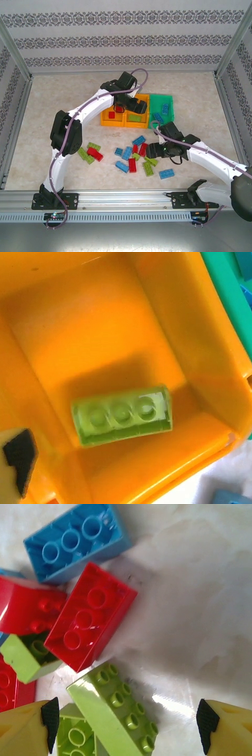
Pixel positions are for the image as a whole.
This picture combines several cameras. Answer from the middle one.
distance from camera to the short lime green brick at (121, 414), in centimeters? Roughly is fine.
Depth: 16 cm.
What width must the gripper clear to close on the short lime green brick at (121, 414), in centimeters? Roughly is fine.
I'd put it at 3 cm.
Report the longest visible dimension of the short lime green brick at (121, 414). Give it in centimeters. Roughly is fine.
6 cm or so.
